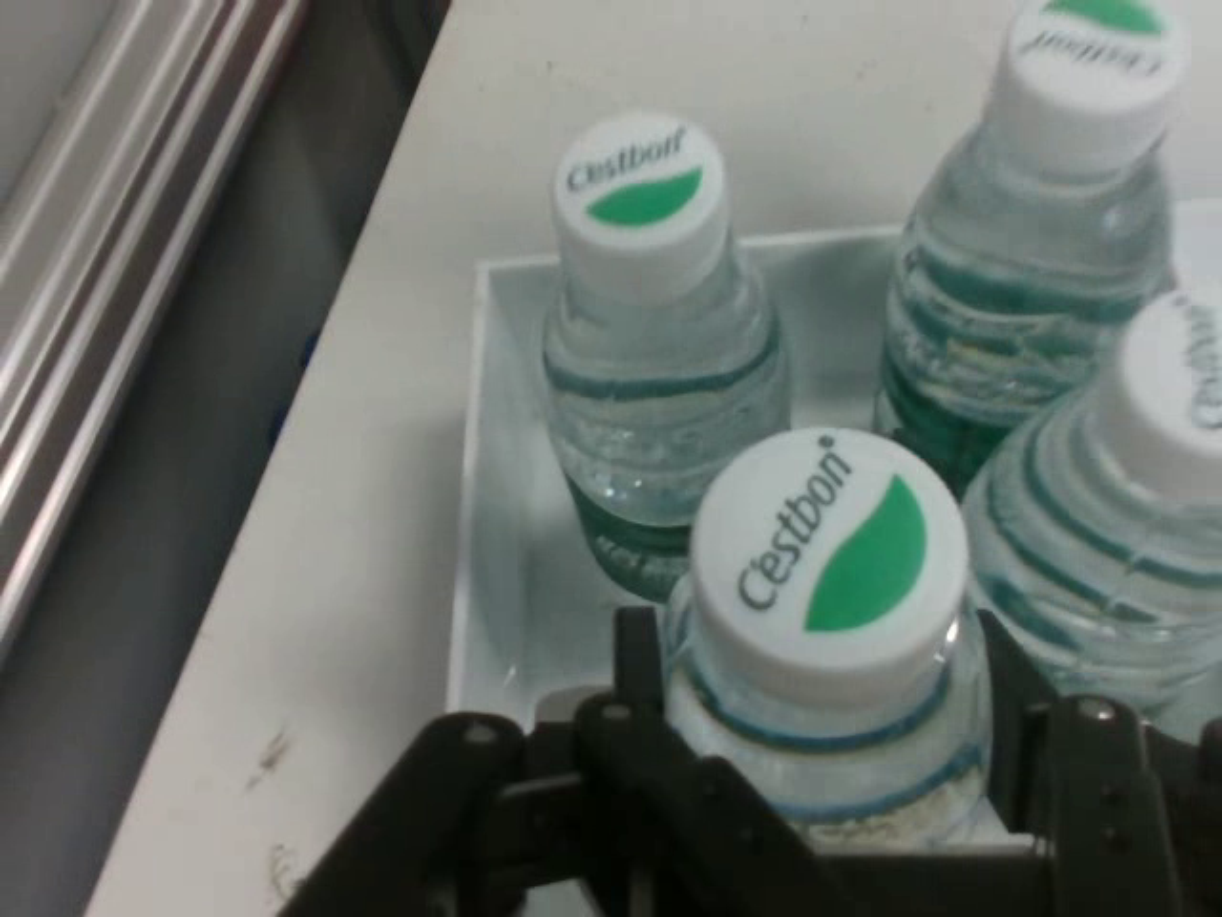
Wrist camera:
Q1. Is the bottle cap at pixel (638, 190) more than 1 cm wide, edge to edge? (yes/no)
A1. yes

